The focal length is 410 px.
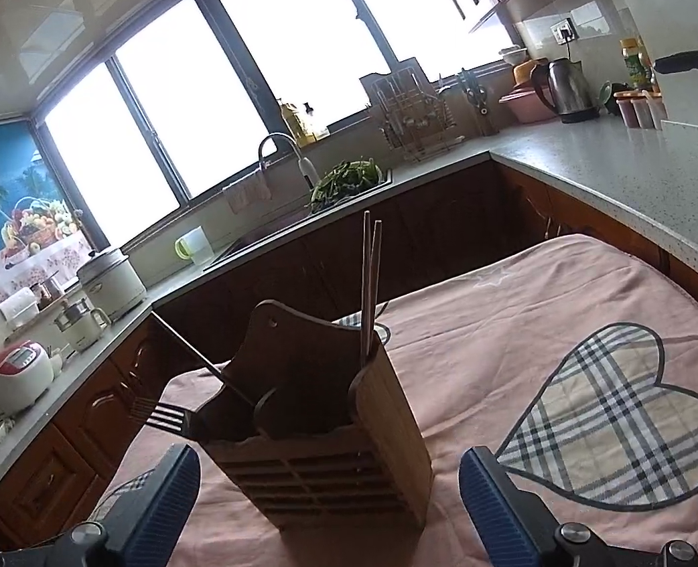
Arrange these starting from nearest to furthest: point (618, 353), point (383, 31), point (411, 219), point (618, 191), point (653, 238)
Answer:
point (618, 353) → point (653, 238) → point (618, 191) → point (411, 219) → point (383, 31)

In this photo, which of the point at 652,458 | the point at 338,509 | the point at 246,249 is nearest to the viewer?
the point at 652,458

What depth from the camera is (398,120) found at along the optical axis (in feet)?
5.254

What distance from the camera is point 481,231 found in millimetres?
1350

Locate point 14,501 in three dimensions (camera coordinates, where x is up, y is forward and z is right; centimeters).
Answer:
(-54.5, 70.8, -89.3)

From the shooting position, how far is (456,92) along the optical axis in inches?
61.38

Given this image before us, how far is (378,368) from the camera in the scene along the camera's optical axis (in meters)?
0.267

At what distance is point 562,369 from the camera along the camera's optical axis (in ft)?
1.147

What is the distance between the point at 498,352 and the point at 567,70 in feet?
4.002

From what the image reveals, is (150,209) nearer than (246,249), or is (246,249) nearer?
(246,249)

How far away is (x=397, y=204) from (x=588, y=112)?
2.496 ft

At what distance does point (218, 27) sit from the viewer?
71.81 inches

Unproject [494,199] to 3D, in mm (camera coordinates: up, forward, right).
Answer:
(290, 1302, 481)

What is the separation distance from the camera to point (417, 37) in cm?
179.3

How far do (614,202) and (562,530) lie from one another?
0.576m

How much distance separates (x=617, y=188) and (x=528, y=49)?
161.5 cm

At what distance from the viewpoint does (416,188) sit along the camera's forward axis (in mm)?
1331

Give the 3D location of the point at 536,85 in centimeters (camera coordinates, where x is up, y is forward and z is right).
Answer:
(72.2, 124.0, 66.2)

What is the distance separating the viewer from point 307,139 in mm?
1845

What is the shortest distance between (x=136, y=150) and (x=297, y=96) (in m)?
1.000

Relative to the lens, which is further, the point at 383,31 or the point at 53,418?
the point at 383,31

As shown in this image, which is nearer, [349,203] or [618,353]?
[618,353]

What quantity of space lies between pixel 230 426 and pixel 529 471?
0.238 metres
